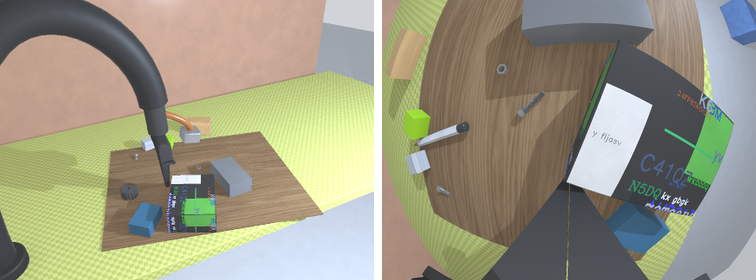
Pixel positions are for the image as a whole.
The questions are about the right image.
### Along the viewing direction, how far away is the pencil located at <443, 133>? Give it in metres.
0.134 metres

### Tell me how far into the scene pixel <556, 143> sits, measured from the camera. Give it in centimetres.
14.0 centimetres

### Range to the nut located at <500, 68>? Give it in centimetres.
12.6 centimetres

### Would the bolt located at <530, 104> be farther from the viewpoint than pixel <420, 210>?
no

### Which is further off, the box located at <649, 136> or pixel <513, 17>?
pixel <513, 17>

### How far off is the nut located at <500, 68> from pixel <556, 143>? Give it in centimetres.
9.3 centimetres

